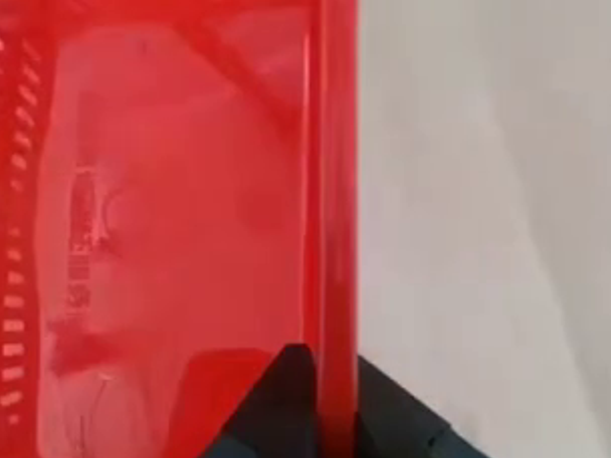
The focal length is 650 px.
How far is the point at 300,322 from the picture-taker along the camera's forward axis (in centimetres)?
16.6

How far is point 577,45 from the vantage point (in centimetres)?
26.3

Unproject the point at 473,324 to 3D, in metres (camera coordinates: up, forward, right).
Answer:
(-0.037, 0.255, 0.064)

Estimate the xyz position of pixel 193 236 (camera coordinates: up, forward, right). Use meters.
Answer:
(-0.002, 0.175, -0.031)

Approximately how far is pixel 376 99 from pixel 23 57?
0.434 ft

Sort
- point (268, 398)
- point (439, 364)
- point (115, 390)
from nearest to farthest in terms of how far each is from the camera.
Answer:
point (268, 398) < point (115, 390) < point (439, 364)

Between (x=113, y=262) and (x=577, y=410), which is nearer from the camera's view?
(x=113, y=262)

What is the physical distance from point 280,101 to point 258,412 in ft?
0.387

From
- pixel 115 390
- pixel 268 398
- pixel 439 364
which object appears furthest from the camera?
pixel 439 364

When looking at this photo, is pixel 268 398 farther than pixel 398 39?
No

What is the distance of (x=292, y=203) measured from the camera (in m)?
0.173

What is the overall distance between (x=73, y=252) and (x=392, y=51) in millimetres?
150

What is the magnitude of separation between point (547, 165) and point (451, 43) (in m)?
0.061

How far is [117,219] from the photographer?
0.177 metres

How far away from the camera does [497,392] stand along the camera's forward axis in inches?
10.02

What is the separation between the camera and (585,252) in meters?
0.259

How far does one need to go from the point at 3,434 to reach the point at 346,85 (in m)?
0.143

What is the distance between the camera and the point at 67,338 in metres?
0.174

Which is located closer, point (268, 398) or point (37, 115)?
point (268, 398)

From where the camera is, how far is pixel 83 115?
0.596 ft

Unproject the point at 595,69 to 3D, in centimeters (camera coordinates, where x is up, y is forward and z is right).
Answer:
(6.2, 26.3, 11.2)

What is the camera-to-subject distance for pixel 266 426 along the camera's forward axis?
2.75 inches

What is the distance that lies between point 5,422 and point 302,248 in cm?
9.6
